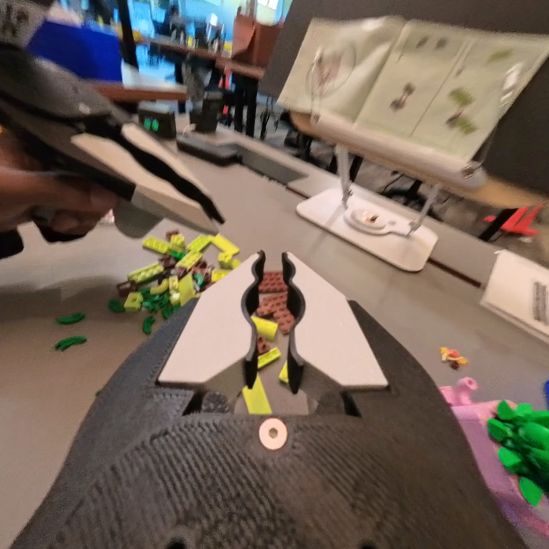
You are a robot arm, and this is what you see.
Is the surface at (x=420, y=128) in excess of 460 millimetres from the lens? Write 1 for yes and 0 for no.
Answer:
0
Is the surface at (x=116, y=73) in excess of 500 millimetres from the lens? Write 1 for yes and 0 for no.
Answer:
1
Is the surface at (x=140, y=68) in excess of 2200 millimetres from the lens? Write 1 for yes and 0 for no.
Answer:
1
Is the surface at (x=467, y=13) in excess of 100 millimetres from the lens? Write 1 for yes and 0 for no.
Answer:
1
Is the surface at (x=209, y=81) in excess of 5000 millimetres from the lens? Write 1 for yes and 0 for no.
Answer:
0
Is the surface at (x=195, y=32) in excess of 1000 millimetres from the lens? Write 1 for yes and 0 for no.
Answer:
1
